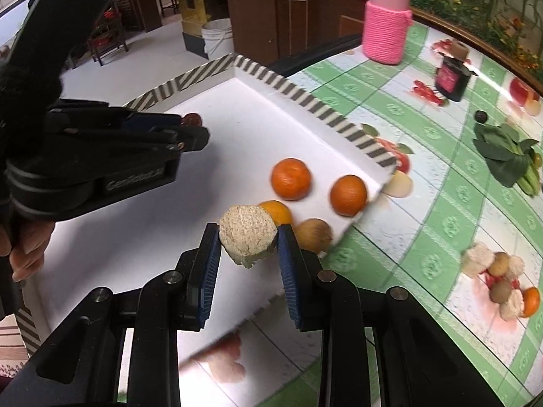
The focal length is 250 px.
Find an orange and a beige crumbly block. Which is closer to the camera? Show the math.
Orange: at (290, 174), depth ≈ 18.0 cm
Beige crumbly block: at (246, 228), depth ≈ 11.2 cm
Compare the depths: 11.2 < 18.0
Closer to the camera: beige crumbly block
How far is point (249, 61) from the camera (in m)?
0.261
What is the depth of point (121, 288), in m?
0.152
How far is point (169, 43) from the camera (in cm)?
249.6
